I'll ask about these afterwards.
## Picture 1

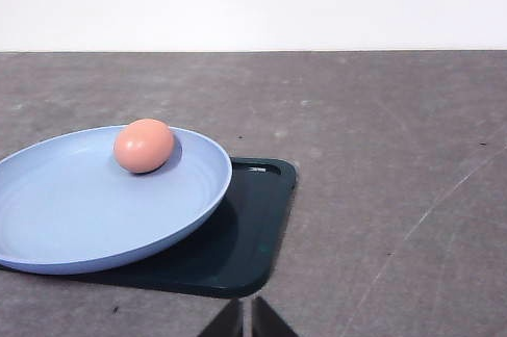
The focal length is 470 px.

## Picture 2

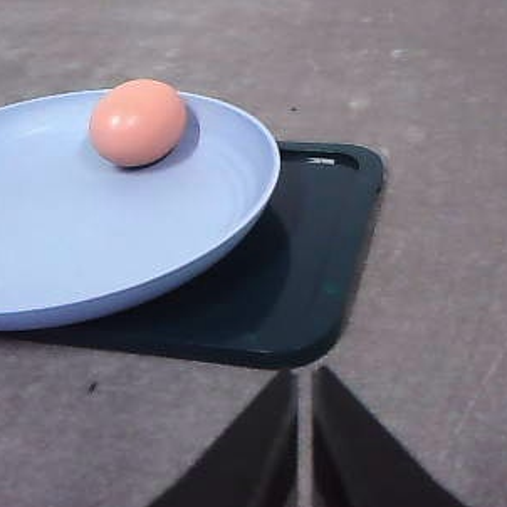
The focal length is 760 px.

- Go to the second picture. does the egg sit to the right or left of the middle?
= left
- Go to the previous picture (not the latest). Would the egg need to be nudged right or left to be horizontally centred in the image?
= right
